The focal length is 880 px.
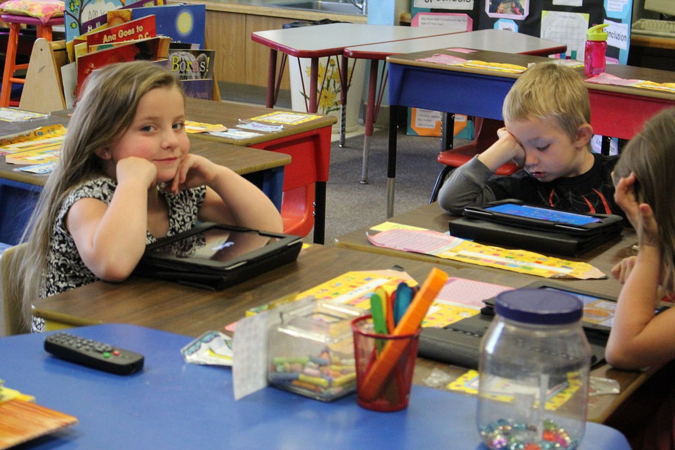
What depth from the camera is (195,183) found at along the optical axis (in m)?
1.77

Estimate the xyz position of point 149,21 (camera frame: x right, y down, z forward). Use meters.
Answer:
(-0.72, -0.78, 3.39)

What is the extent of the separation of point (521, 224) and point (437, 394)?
0.81m

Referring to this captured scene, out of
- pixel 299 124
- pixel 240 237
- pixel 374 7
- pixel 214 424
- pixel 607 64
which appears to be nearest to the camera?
pixel 214 424

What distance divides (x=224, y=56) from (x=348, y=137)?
63.3 inches

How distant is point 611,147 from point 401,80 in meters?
1.74

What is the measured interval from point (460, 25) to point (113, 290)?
488cm

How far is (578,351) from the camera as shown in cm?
90

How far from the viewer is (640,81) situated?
3.18 metres

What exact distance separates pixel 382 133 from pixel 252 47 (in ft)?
4.55

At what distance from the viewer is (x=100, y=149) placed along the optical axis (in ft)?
5.31

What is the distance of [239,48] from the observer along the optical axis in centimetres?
681

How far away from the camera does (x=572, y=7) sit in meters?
5.44

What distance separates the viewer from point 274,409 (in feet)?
3.10

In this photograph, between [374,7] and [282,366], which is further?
[374,7]

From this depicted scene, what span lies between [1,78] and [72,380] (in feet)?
18.1

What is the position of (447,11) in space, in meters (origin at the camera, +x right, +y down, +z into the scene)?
(0.74, -1.43, 5.92)

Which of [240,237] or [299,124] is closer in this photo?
[240,237]

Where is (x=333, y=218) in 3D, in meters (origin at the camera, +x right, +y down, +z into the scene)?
(-0.02, -0.03, 4.12)

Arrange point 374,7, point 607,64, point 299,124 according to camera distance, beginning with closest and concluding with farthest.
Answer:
point 299,124
point 607,64
point 374,7

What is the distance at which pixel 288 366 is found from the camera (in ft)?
3.23

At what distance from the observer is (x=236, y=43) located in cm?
680

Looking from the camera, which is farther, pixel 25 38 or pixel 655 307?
pixel 25 38
